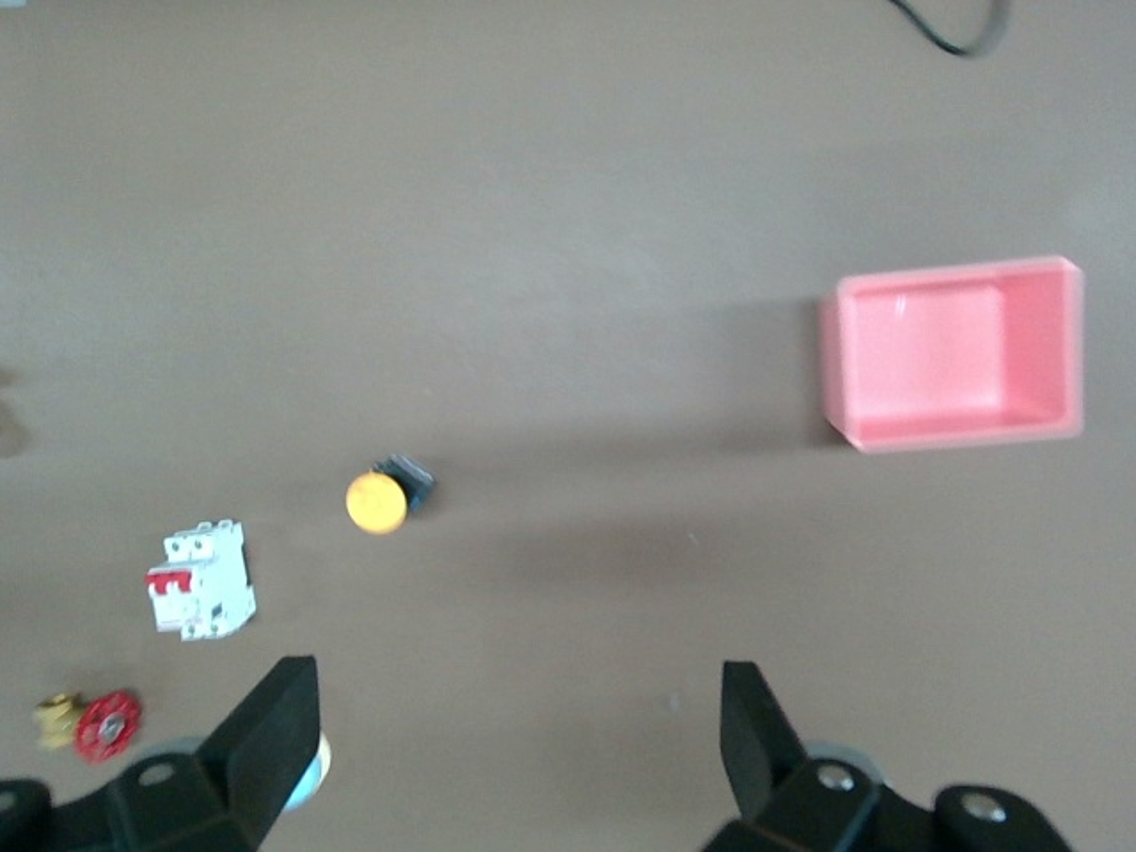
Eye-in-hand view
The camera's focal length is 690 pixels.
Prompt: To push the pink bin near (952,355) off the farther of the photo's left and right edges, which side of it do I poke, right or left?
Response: right

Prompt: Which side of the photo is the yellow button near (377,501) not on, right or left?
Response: right

